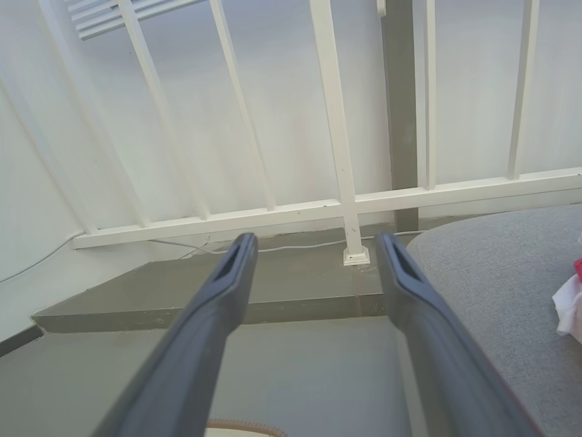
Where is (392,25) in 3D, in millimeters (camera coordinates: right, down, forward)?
(246, -466, 694)

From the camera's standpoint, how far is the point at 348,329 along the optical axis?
70.1cm

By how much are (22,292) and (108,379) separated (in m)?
0.411

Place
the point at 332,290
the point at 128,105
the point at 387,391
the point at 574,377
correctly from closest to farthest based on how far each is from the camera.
the point at 574,377
the point at 387,391
the point at 332,290
the point at 128,105

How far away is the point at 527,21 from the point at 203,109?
82.7 centimetres

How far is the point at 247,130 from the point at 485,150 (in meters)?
0.694

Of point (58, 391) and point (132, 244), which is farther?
point (132, 244)

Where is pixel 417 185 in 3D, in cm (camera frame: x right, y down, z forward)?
(38.4, -9.9, 87.6)

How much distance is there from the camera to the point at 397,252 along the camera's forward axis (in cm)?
9.5

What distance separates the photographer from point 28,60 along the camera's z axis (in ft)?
2.436

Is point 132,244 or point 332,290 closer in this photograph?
point 332,290

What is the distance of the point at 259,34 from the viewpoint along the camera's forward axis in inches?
31.53

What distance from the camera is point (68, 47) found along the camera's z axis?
0.750m

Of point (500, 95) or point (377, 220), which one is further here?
point (377, 220)

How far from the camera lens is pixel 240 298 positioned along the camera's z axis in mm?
87

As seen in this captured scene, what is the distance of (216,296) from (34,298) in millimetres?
1144

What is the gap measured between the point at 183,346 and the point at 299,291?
70.8 cm

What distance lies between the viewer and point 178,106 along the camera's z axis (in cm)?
93.2

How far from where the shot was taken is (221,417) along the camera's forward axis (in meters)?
0.592

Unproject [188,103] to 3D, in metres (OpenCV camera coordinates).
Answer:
(-0.314, -0.354, 0.924)

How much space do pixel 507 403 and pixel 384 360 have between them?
637 millimetres

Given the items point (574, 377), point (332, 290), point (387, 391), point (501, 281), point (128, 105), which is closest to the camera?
point (574, 377)

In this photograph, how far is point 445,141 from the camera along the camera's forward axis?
851 millimetres
